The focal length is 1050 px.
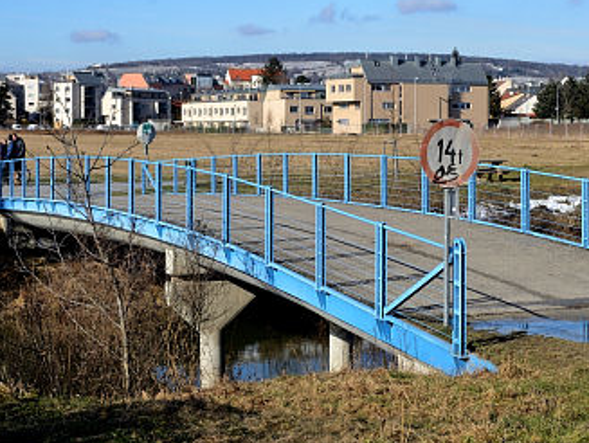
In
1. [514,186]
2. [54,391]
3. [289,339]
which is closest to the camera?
[54,391]

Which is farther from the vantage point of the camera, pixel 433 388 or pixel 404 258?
pixel 404 258

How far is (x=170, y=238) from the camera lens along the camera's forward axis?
62.9ft

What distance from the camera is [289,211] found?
72.6 ft

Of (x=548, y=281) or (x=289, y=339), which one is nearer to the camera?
(x=548, y=281)

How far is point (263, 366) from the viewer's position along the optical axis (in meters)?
20.4

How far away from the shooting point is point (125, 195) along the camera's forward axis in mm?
28081

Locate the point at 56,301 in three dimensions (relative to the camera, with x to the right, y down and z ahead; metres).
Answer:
(-5.23, 1.75, 23.73)

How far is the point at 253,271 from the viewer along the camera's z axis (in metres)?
16.0

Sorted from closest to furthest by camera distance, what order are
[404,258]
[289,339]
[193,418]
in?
[193,418] → [404,258] → [289,339]

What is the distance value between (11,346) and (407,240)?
7.58 meters

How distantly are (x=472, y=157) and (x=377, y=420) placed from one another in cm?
316

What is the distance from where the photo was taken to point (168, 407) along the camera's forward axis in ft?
31.3

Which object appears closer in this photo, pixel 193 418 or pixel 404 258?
pixel 193 418

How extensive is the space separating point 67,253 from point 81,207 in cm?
667

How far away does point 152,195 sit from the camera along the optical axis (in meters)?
28.1

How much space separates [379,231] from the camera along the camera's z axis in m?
12.1

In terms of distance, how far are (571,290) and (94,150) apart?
53434mm

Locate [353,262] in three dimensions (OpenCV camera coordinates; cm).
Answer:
(89, 60, 1574)

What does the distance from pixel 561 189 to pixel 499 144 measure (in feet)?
102

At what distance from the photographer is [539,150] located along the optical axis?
5850 centimetres

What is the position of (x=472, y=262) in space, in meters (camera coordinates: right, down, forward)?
(2.68, 0.61, 15.73)

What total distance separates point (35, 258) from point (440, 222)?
1440 cm
